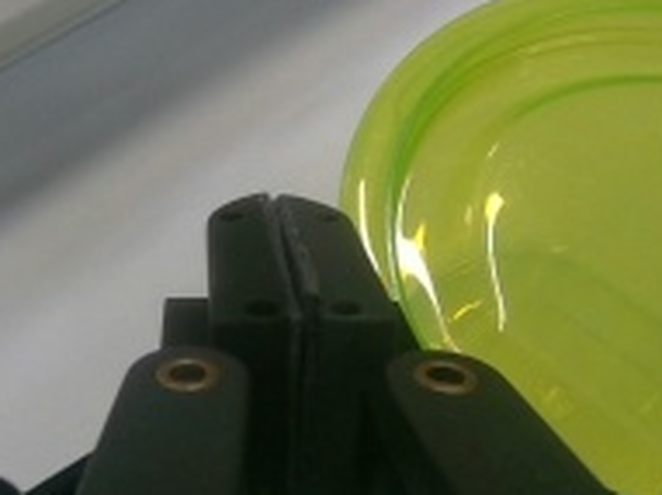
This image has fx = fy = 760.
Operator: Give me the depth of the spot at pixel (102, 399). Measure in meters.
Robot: 0.149 m
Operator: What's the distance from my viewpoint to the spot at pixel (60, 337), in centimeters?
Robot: 15.5 cm
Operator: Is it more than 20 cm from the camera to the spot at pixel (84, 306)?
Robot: No
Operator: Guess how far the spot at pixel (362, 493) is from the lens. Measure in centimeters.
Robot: 8.8 cm
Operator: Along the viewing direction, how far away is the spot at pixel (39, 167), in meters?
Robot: 0.178 m
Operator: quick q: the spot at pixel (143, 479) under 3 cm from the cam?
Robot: No
